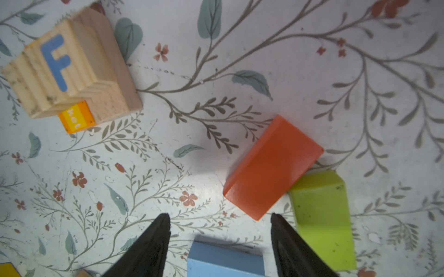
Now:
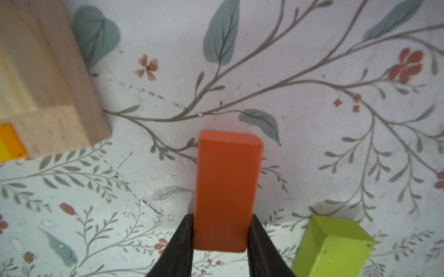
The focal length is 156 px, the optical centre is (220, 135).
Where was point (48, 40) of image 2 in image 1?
[101, 42]
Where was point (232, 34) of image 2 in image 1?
[218, 12]
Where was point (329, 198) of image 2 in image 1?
[331, 148]
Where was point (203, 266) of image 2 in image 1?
[220, 218]
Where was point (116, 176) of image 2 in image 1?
[148, 140]
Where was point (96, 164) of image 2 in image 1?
[135, 131]
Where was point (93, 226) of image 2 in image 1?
[136, 181]
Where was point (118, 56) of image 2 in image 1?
[142, 48]
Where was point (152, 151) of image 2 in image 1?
[170, 116]
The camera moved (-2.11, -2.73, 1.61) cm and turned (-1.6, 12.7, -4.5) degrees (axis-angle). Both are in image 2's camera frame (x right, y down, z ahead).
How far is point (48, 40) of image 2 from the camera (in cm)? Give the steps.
In image 1: (101, 42)
Lens distortion: small, but non-square pixels can throw off triangulation
Depth by eye ≈ 5.7 cm
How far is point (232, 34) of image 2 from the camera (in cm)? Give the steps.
In image 1: (218, 12)
Lens distortion: small, but non-square pixels can throw off triangulation
Depth by eye ≈ 7.0 cm
